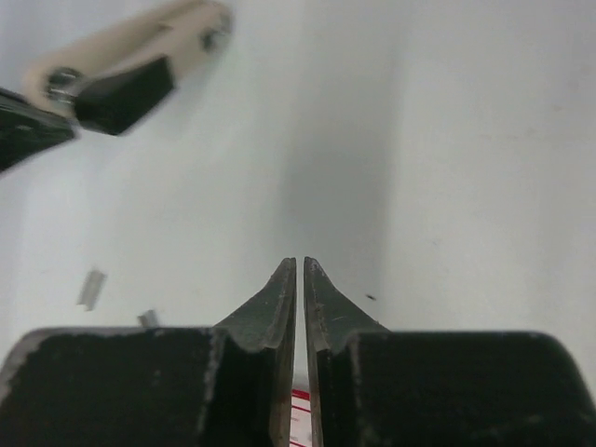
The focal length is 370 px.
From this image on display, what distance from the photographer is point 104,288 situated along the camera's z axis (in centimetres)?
34.3

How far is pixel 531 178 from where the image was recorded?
21.7cm

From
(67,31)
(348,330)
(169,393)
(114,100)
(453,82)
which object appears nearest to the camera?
(169,393)

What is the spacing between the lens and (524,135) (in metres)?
0.219

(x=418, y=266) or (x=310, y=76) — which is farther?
(x=310, y=76)

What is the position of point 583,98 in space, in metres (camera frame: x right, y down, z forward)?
(0.164, -0.075, 0.210)

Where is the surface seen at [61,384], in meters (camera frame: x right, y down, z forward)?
(-0.021, 0.014, 0.031)

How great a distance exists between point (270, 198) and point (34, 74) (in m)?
0.163

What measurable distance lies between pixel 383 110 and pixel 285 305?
0.192 metres

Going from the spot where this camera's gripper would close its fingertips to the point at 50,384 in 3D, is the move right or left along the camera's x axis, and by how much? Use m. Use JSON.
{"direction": "left", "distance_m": 0.021}

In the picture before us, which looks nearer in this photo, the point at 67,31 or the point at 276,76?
the point at 276,76

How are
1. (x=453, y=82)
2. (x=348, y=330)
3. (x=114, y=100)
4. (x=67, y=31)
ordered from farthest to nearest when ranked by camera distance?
(x=67, y=31) → (x=453, y=82) → (x=114, y=100) → (x=348, y=330)

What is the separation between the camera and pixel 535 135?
21.7cm

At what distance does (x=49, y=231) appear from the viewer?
0.376m

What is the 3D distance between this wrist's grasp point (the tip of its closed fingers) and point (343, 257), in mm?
113

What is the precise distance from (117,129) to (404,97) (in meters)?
0.186

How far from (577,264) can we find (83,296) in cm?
40.3

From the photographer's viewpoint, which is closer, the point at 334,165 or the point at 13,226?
the point at 334,165

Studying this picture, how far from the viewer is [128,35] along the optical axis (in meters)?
0.242

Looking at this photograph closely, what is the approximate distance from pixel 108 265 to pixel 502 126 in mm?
344

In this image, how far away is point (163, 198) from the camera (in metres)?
0.320

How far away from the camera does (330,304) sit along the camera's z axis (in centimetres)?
9.5

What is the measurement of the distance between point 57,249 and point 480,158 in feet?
1.301

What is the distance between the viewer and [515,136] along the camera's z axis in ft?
0.725

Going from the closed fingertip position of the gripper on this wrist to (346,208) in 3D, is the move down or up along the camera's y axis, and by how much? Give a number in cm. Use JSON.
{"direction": "up", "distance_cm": 3.0}

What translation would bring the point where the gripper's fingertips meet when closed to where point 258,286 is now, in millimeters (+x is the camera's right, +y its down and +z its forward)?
(-33, 30, 132)

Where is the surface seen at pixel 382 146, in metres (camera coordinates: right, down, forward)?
(0.055, -0.055, 0.251)
